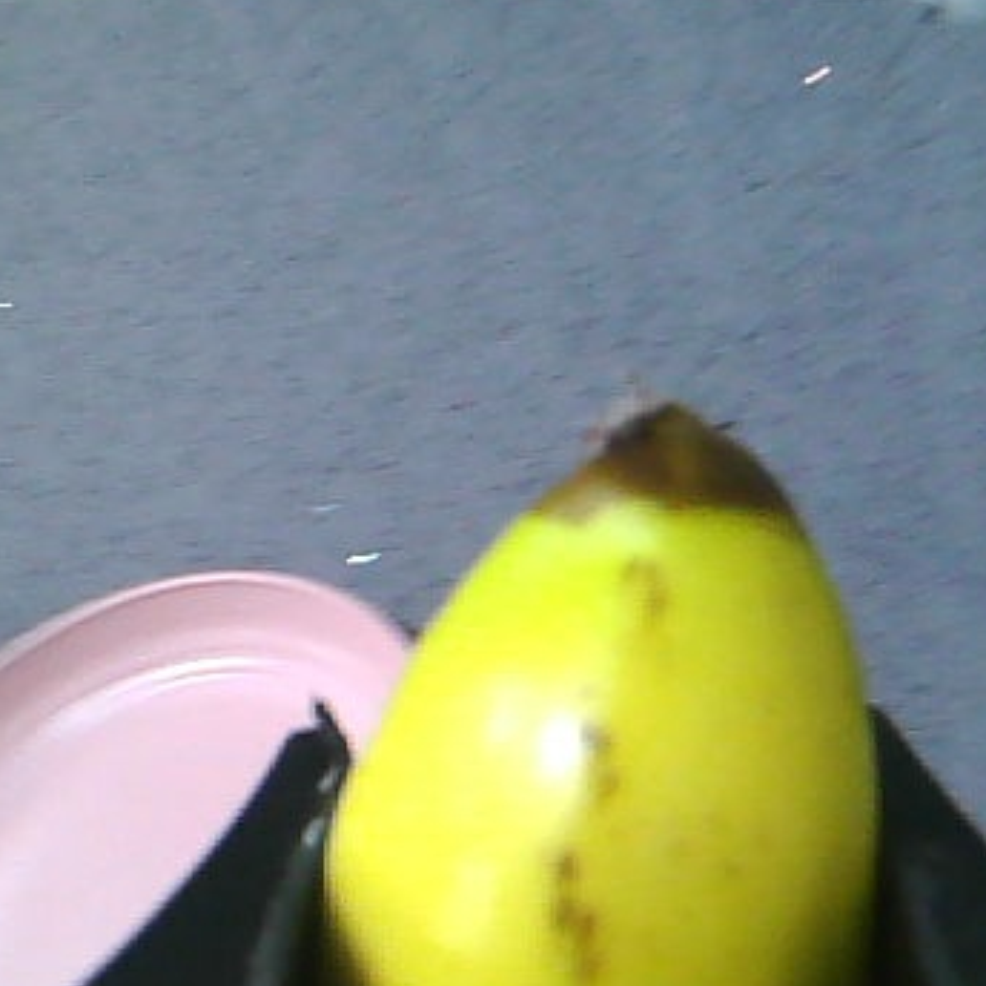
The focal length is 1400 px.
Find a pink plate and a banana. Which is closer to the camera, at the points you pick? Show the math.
Pink plate: at (64, 783), depth ~ 42.4 cm
Banana: at (597, 904), depth ~ 8.3 cm
Comparison: 8.3 < 42.4
Closer to the camera: banana
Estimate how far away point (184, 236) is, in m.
0.600
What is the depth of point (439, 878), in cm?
8.5
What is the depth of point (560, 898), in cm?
7.9
